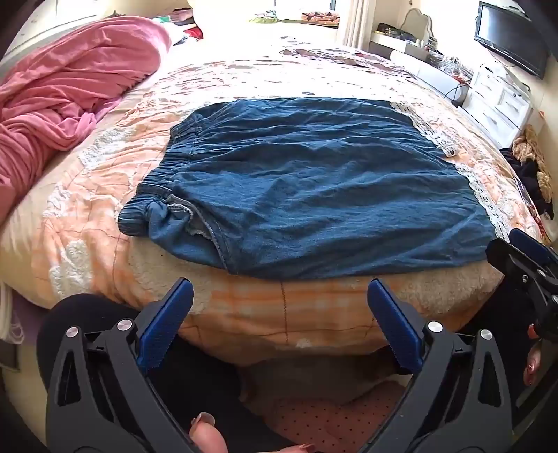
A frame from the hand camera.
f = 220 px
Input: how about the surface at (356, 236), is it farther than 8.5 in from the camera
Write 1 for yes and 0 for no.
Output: 0
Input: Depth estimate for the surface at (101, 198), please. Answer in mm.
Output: 198 mm
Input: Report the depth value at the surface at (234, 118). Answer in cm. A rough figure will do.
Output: 27 cm
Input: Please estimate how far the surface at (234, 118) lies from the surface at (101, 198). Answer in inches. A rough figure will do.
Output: 8 in
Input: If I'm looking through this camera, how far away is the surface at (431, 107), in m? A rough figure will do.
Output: 0.50 m
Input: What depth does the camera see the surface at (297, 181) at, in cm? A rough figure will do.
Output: 21 cm
